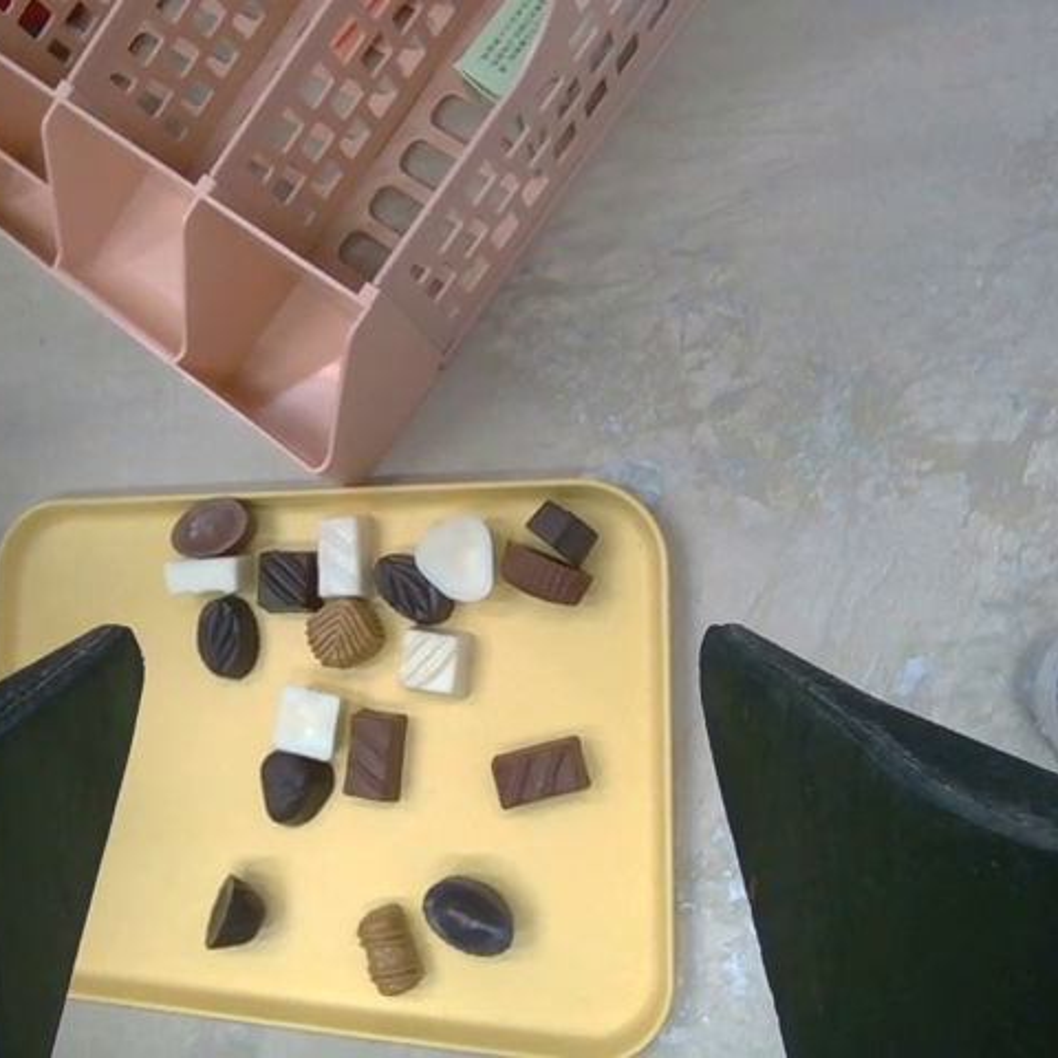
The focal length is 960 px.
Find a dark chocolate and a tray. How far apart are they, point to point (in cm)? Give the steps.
Dark chocolate: at (413, 596), depth ≈ 38.4 cm
Tray: at (569, 997), depth ≈ 36.6 cm
Offset across the image ≈ 16.5 cm
Depth offset = 38.4 - 36.6 = 1.8 cm
Straight-line distance = √(offset across the image² + depth offset²) = √(16.5² + 1.8²) = 16.6 cm
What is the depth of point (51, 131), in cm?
37.3
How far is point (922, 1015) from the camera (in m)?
0.08
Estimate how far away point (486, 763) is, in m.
0.38
